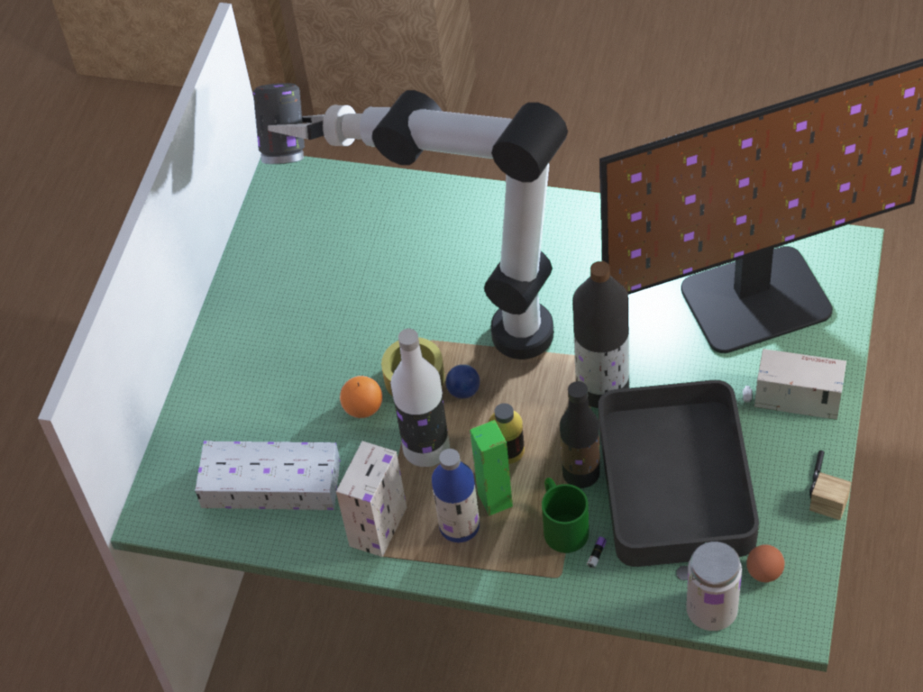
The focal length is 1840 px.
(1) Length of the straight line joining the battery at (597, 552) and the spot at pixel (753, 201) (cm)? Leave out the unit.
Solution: 60
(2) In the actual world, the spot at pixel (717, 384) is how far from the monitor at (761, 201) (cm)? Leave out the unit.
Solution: 30
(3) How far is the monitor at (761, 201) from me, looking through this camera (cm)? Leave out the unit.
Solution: 290
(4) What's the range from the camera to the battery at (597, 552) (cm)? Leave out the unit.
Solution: 284
